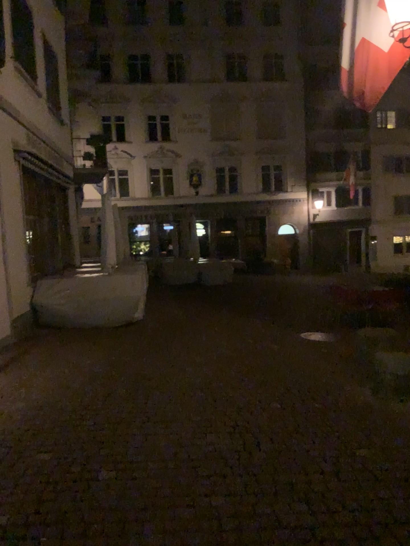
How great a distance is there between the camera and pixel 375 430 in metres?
3.56

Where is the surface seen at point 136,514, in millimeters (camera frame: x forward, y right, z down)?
(2502, -369, 1353)

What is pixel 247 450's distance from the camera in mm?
3258

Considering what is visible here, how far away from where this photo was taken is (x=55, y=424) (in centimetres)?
373

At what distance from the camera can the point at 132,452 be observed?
3.23 meters

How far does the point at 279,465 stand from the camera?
3037 millimetres

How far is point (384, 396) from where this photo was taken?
167 inches

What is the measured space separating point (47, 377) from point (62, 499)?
97.0 inches

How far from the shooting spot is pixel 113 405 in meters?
4.14

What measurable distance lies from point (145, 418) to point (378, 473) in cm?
186

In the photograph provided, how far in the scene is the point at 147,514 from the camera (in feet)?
8.20

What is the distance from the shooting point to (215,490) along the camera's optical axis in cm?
272

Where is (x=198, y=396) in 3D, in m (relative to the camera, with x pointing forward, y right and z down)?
(4.38, -0.05, 1.24)

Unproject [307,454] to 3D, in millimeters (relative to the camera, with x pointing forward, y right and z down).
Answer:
(3189, 721, 1308)
